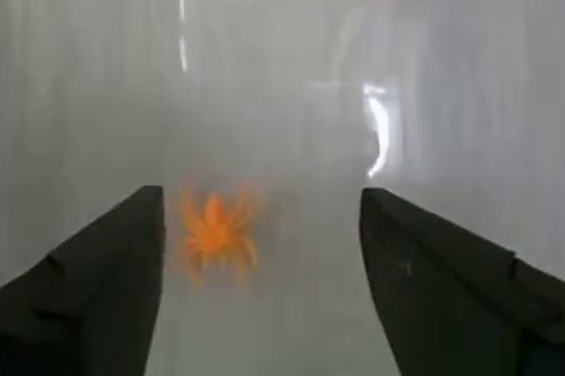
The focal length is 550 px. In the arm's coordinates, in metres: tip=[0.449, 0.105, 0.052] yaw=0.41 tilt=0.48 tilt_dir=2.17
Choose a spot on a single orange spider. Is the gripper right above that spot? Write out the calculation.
Single orange spider: at (218, 228)
Where the gripper would land: (267, 202)
Error right in the image: about -0.014 m
Error up in the image: about -0.007 m
Image right, in the arm's axes = (cos(yaw), sin(yaw)) = (cos(0.41), sin(0.41)) = (0.917, 0.399)
Image up, in the arm's axes = (-sin(yaw), cos(yaw)) = (-0.399, 0.917)
Move = error right * image right + error up * image up = -0.014 * (0.917, 0.399) + (-0.007) * (-0.399, 0.917) = (-0.010, -0.012) m
Target = tip + move = (0.449, 0.105) + (-0.010, -0.012) = (0.439, 0.093) m
Length of the move = sqrt((-0.010)^2 + (-0.012)^2) = 0.016 m
Lined up (within 0.02 m)? 0.016 < 0.02, so yes
